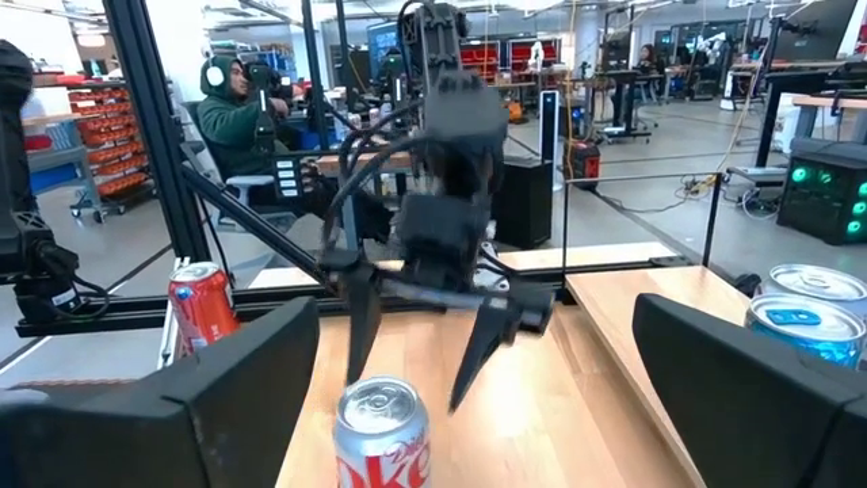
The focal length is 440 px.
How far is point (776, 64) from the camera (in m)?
3.32
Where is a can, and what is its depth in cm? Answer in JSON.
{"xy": [381, 431], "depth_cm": 26.6}
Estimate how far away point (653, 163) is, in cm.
407.9
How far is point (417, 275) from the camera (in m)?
0.33
